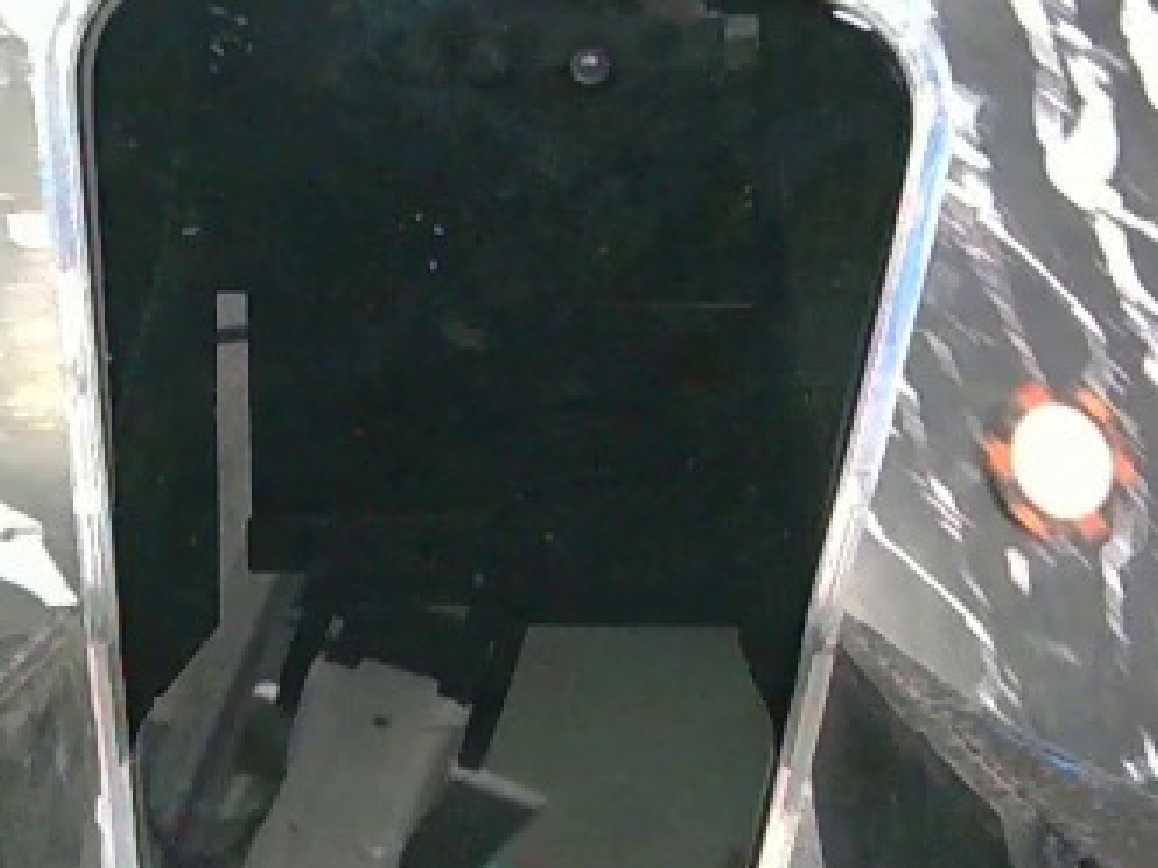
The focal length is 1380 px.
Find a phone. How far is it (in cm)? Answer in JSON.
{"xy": [498, 243], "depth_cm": 11.9}
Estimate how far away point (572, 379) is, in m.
0.124
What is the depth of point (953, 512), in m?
0.348
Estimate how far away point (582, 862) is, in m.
0.152
